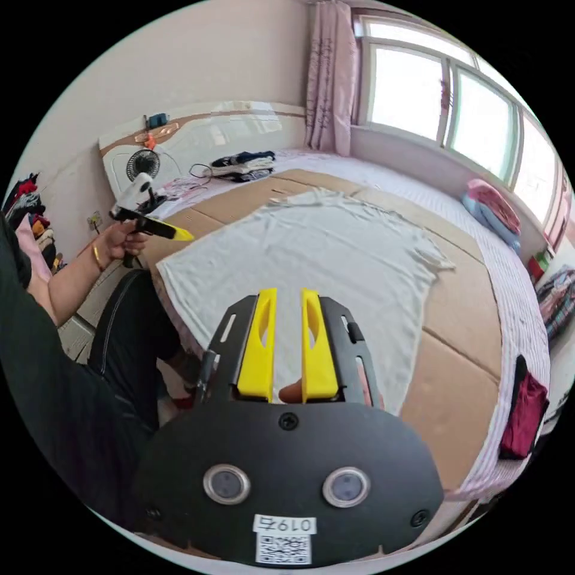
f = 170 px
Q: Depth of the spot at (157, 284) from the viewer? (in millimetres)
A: 475 mm.
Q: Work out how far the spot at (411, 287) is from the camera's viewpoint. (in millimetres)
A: 431 mm.
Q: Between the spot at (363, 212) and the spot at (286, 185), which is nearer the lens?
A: The spot at (363, 212).
